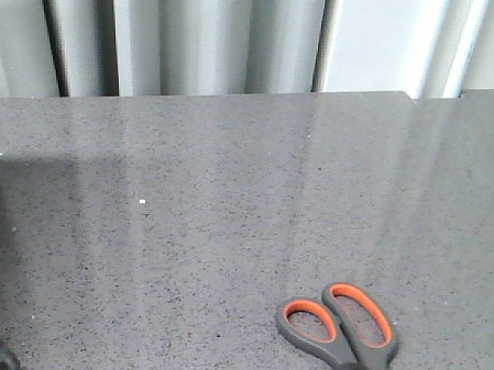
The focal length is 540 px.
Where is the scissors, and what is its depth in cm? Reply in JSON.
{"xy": [347, 346], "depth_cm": 36.3}
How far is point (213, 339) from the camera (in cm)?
38.1
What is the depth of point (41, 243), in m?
0.46
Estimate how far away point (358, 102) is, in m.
0.69
